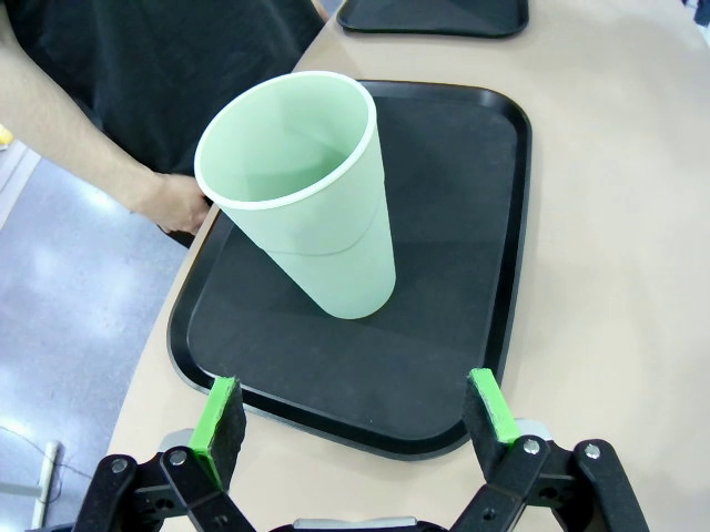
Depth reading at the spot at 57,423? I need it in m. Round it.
1.30 meters
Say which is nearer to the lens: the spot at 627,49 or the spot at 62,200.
the spot at 627,49
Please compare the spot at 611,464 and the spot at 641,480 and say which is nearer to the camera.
the spot at 611,464
